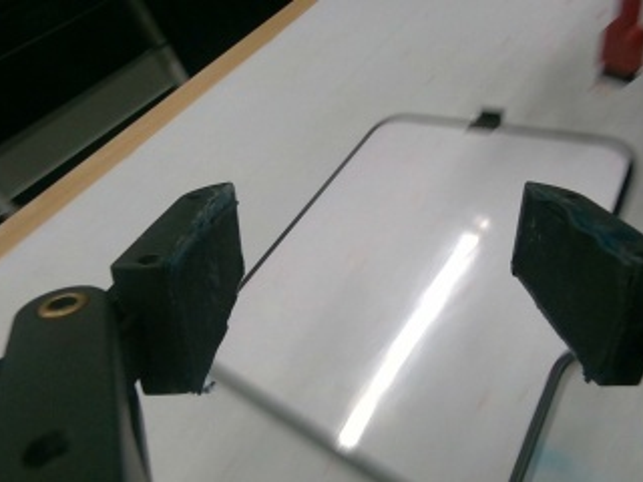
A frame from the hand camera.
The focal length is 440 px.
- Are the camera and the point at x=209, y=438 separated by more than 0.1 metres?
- Yes
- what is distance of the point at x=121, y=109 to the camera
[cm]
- 164.2 centimetres
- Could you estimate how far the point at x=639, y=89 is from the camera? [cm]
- 25.1 centimetres
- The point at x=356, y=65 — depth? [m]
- 0.390 metres
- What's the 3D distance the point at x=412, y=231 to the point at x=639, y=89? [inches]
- 6.8 inches
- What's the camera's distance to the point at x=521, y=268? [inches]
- 4.1 inches
